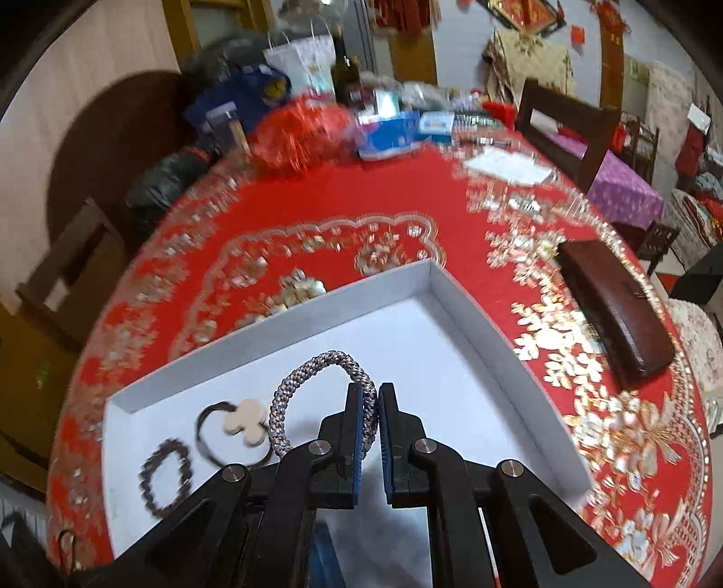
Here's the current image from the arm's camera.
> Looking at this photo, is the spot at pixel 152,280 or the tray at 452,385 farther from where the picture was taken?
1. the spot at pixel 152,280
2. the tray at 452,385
1.
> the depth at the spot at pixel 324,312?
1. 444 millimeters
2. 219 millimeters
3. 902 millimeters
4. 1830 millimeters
2.
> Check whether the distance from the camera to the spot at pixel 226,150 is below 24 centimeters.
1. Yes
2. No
2.
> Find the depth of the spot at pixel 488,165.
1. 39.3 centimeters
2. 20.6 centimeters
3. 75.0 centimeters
1.
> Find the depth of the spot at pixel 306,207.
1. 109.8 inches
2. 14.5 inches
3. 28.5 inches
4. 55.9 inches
2.
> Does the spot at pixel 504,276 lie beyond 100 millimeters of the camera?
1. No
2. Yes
2.
